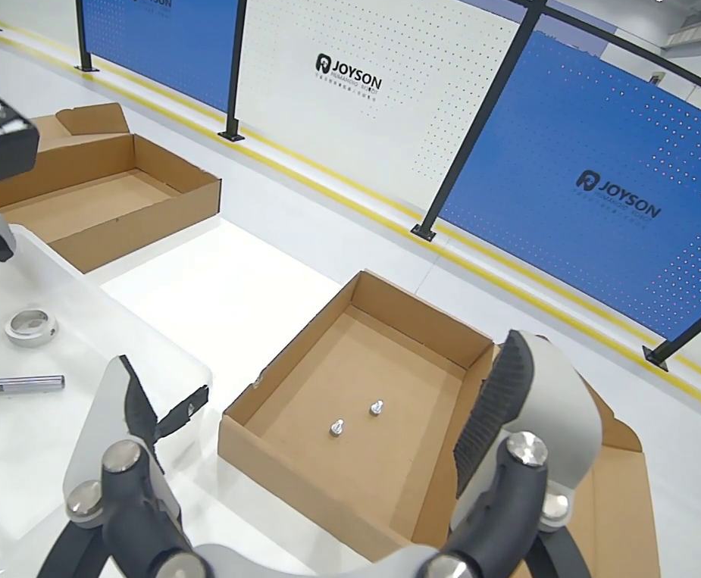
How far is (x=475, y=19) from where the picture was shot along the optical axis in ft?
5.262

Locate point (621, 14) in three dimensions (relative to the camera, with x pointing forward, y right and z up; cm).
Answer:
(207.1, 149.7, 152.2)

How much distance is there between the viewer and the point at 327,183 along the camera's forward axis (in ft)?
6.860

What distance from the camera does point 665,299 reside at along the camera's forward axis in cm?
178.8

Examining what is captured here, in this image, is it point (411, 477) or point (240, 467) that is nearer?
point (240, 467)

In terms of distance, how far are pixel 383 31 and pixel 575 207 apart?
1.222m

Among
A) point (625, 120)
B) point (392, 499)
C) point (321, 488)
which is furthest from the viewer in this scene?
point (625, 120)

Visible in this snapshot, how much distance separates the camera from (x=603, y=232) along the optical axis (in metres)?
1.780

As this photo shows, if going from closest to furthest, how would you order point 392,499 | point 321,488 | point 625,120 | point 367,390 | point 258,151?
point 321,488 → point 392,499 → point 367,390 → point 625,120 → point 258,151

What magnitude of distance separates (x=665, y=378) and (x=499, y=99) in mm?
1550

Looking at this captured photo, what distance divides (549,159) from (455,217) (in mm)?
502

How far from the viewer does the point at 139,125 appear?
204.1 cm

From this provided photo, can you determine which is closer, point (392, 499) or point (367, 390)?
point (392, 499)

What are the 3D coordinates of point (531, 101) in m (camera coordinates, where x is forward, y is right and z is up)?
(1.662, 0.783, 0.805)

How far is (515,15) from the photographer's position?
1566 mm

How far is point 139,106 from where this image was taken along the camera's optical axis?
7.274 ft

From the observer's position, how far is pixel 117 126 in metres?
0.684

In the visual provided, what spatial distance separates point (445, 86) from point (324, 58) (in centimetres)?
62.7

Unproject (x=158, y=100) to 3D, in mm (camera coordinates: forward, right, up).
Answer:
(2304, -1233, 1188)

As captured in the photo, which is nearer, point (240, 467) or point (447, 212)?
point (240, 467)

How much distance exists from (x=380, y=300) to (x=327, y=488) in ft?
0.979

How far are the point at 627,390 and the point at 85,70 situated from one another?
3675 millimetres

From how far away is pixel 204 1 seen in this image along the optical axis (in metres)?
1.934
